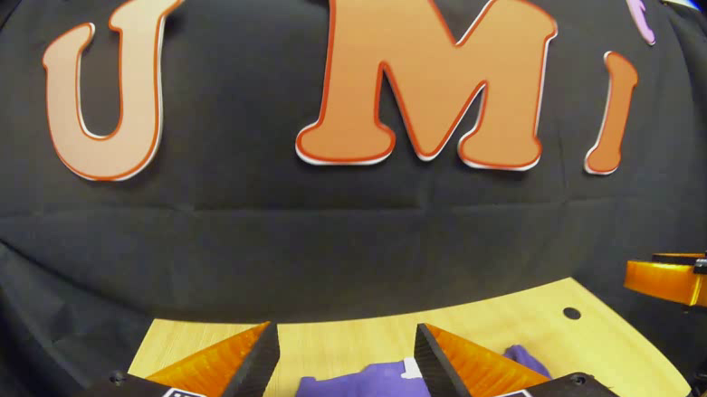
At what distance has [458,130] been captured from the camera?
0.367 meters

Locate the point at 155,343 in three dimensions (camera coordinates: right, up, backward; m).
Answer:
(-0.431, -0.350, -0.443)

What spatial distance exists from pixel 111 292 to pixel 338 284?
0.456 metres

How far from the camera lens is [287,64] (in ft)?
0.978

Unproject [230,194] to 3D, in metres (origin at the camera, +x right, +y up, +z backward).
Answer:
(-0.160, 0.007, -0.354)

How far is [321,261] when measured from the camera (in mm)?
424

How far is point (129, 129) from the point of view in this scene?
0.291 m

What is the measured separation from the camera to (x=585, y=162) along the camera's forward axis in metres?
0.419

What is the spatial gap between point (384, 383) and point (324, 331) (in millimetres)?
180

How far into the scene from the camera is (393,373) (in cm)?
42.6

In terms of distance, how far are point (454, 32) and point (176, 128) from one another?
0.378m

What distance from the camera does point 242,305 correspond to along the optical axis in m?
0.447

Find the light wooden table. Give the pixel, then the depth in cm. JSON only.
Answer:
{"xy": [348, 341], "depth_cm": 51.5}

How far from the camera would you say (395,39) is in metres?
0.292

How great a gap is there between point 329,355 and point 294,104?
0.498 metres

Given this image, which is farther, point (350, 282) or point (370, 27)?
point (350, 282)

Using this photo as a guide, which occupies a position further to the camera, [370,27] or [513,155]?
[513,155]

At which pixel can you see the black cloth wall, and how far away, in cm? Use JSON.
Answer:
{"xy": [348, 219], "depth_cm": 39.6}

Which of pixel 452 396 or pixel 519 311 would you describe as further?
pixel 519 311
